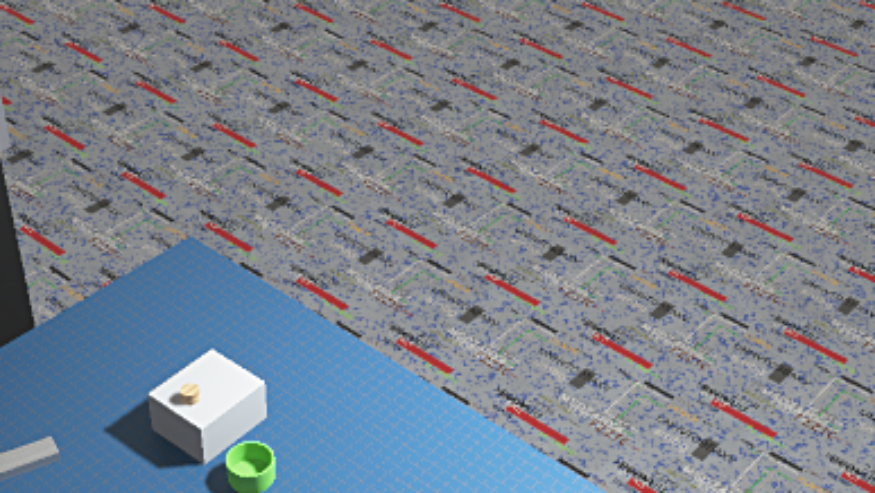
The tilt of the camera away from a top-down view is 52 degrees.
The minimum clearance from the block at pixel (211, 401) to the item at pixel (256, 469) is 2 cm.
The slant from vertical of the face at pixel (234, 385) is 89 degrees.
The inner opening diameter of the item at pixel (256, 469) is 3 cm.
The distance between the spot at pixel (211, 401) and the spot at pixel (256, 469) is 6 cm.
